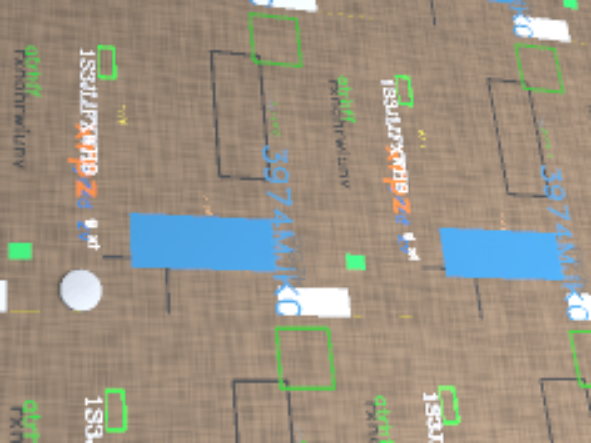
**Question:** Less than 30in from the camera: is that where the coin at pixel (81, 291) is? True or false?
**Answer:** True.

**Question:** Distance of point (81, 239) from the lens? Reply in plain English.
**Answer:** Point (81, 239) is at a depth of 13.0in.

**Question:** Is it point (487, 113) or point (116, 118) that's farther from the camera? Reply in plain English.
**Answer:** Of point (487, 113) and point (116, 118), the more remote from the camera is point (487, 113).

